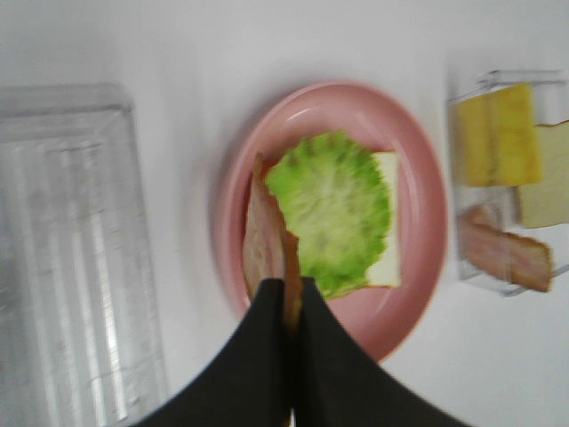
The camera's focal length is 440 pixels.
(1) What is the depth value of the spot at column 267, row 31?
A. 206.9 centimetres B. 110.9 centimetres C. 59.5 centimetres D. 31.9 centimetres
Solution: D
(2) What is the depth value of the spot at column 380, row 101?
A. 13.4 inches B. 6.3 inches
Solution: A
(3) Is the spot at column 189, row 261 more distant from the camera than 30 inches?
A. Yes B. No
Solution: B
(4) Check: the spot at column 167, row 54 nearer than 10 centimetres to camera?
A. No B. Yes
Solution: A
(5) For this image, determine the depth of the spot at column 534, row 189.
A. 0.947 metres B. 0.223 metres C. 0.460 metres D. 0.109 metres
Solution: C
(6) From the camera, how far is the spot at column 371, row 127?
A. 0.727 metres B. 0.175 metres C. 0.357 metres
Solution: C
